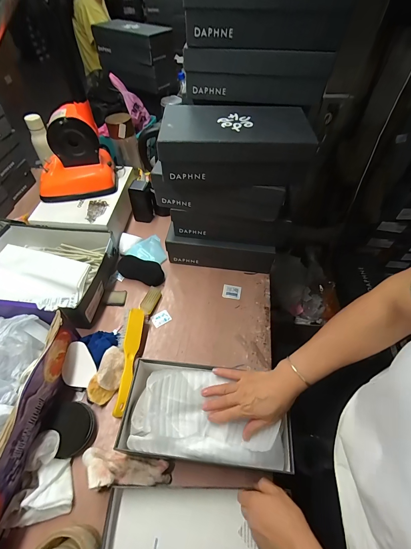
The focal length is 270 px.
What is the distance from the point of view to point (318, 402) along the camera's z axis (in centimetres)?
44.7

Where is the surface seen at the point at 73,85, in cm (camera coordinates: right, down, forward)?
(-30.8, -44.1, 63.2)

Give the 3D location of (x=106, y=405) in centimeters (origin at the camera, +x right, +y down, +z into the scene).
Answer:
(-20.6, 27.2, 56.3)

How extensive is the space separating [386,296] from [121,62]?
4.085 feet

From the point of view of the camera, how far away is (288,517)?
1.244ft

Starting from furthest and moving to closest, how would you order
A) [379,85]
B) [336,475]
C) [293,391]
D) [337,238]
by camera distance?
[337,238] → [379,85] → [293,391] → [336,475]

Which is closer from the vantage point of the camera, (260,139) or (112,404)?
(260,139)

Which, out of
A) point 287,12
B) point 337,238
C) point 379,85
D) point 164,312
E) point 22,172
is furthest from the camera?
point 337,238

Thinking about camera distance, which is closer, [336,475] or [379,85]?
[336,475]

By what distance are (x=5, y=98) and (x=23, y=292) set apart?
1680 mm

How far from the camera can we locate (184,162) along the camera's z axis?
523 mm

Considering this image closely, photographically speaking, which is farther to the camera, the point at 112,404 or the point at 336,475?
the point at 112,404

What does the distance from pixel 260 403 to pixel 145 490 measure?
0.260m

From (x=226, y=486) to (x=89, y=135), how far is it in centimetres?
84.2

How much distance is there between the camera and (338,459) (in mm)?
345

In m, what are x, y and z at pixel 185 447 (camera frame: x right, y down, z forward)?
(-0.033, 0.290, 0.455)

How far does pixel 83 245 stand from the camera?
31.06 inches

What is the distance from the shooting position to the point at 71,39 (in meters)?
1.395

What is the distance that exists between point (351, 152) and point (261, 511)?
3.192ft

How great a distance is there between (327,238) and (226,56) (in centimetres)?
84.3

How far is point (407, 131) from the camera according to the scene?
2.748 feet

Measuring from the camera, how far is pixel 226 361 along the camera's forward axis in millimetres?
624

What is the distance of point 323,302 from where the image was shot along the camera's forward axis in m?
1.063
